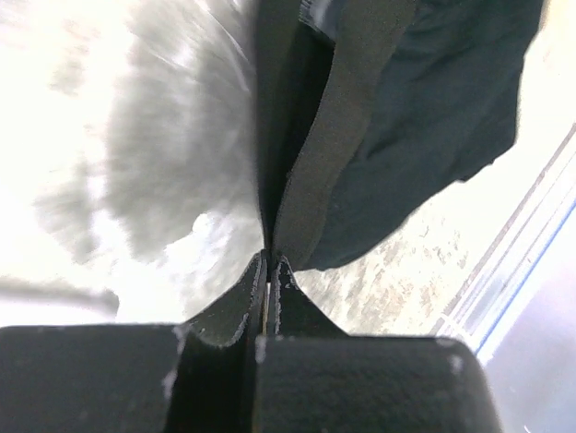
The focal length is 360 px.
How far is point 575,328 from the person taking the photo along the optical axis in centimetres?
43.6

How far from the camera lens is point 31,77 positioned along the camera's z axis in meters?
0.152

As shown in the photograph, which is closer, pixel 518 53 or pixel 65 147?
pixel 65 147

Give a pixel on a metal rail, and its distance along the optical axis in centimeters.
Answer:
(519, 272), 35.3 centimeters

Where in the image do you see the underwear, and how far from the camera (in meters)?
[436,107], 0.238 meters

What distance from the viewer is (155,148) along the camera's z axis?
0.180 metres

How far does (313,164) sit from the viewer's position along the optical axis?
0.644ft

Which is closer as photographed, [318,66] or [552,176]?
[318,66]

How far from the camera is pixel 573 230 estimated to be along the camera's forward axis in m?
0.378

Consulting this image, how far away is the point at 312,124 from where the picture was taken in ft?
0.652

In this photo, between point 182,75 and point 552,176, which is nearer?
point 182,75

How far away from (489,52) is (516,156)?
4.03 inches

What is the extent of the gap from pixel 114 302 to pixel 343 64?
0.586ft

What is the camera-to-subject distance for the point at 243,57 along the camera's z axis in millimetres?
188

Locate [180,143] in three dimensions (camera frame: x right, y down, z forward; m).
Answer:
(-0.055, -0.037, 0.185)

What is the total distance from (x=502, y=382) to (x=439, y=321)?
154mm

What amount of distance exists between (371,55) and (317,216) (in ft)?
0.315

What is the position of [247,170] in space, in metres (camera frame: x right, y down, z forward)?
(-0.023, -0.026, 0.204)

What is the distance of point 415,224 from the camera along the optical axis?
0.273 meters
